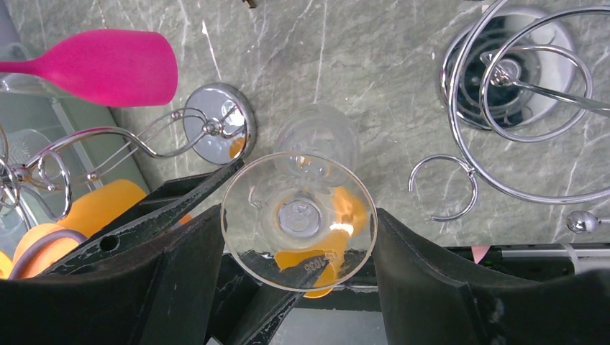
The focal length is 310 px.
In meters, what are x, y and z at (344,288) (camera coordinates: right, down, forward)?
(0.062, 0.213, 0.564)

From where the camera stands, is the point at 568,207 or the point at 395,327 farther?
the point at 568,207

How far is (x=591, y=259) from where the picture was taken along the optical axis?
0.41 metres

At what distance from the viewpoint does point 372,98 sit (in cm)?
45.3

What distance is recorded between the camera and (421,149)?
449 mm

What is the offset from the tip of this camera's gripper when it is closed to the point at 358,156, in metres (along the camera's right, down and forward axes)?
(0.080, -0.041, 0.336)

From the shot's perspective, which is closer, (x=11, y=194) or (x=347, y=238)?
(x=347, y=238)

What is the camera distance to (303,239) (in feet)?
0.48

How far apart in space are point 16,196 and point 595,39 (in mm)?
617

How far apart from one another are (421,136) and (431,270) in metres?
0.40

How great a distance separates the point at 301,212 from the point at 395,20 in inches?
14.32

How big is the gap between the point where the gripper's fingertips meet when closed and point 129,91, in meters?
0.26

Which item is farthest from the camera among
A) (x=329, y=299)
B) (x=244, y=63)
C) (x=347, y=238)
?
(x=329, y=299)

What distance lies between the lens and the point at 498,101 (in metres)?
0.38

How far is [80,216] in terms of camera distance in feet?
1.19

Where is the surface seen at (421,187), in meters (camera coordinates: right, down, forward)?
(0.166, 0.025, 0.465)

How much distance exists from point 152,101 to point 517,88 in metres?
0.43

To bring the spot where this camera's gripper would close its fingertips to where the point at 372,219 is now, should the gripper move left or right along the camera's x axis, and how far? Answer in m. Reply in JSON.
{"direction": "right", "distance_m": 0.033}

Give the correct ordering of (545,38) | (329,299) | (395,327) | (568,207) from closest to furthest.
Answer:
(395,327) → (545,38) → (568,207) → (329,299)

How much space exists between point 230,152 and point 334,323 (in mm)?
379

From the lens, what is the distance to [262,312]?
0.20 m

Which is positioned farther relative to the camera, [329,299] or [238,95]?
[329,299]

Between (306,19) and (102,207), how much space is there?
37.5 centimetres

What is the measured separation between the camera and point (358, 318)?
1.882 feet

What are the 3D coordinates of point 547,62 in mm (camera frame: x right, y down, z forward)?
(279, -129, 365)

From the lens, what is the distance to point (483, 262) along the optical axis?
1.461 feet

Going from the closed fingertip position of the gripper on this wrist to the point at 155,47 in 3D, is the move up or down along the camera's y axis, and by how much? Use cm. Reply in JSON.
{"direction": "up", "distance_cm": 14.9}
